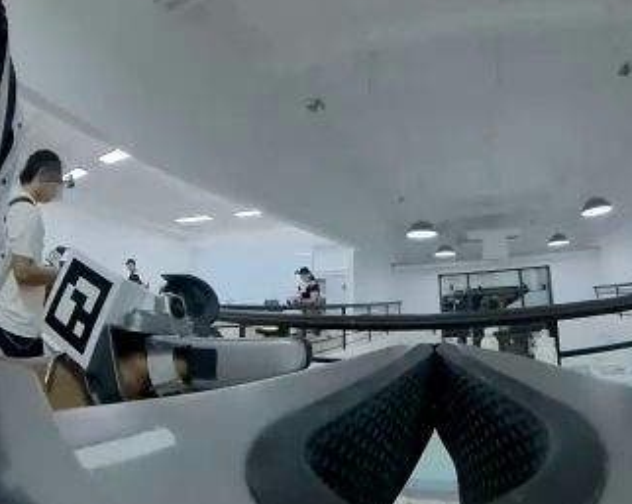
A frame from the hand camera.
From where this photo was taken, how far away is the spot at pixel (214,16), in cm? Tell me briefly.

The depth of the spot at pixel (214,16) is 241.9 centimetres.

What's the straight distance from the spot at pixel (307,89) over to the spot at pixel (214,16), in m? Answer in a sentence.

The segment joining the spot at pixel (307,89) and the spot at pixel (214,16) has a length of 1.369 metres.

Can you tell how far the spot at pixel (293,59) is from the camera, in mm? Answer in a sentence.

The spot at pixel (293,59) is at a depth of 2951 millimetres.

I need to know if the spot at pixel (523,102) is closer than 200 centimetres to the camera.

no

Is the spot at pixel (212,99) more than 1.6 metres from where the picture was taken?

yes

